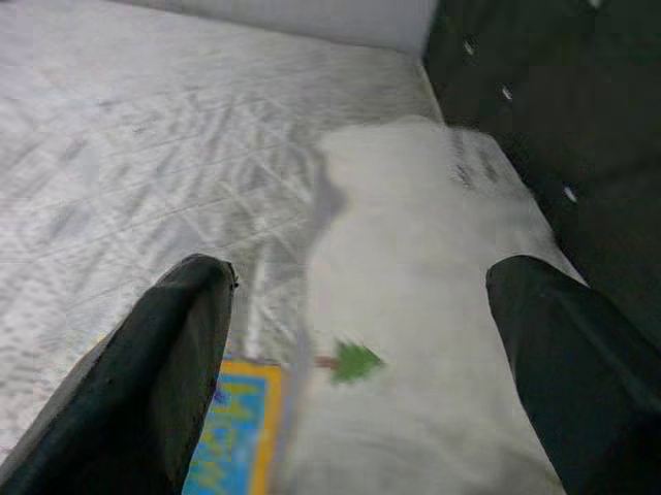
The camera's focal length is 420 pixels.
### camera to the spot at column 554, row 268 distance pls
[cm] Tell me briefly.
Around 8.8 centimetres.

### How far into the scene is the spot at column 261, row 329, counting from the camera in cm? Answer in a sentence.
I'd estimate 53.4 centimetres.

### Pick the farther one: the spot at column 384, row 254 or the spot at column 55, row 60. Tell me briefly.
Probably the spot at column 55, row 60.

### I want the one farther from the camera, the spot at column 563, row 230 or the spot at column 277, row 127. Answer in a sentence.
The spot at column 277, row 127 is the farther one.

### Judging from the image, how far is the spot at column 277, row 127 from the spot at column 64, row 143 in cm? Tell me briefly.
About 39.8 centimetres.

